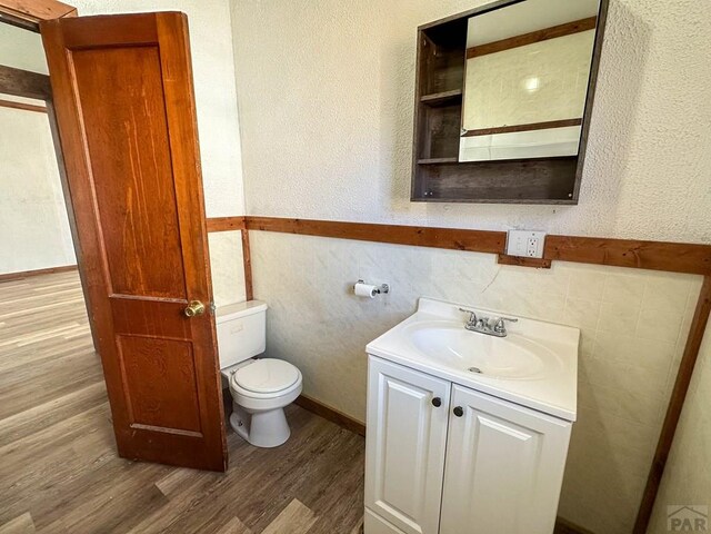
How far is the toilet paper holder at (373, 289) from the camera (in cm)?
165.2
